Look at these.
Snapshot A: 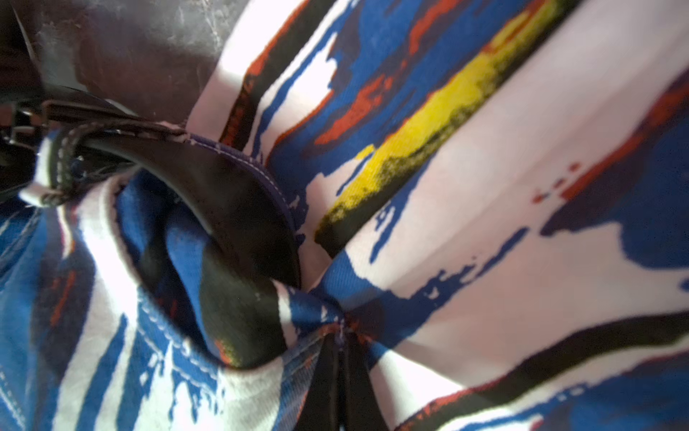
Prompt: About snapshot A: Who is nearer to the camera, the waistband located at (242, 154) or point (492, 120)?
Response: Point (492, 120)

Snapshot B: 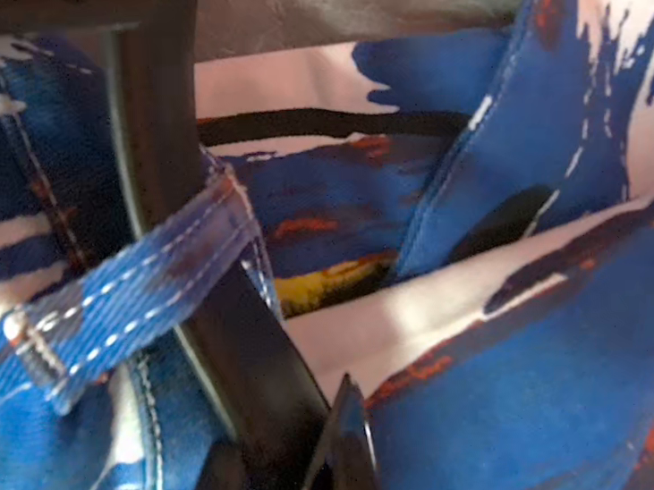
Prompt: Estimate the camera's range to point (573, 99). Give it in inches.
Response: ~8.0 inches

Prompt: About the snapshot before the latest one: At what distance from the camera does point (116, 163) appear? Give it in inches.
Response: ~3.7 inches

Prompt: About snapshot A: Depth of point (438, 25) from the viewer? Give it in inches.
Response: ~2.8 inches

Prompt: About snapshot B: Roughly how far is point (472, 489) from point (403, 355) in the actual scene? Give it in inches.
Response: ~1.7 inches

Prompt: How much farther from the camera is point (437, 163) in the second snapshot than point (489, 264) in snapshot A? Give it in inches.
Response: 4.8 inches

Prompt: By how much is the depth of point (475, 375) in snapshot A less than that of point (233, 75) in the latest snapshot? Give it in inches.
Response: 4.0 inches

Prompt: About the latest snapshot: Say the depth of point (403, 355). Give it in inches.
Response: ~7.6 inches

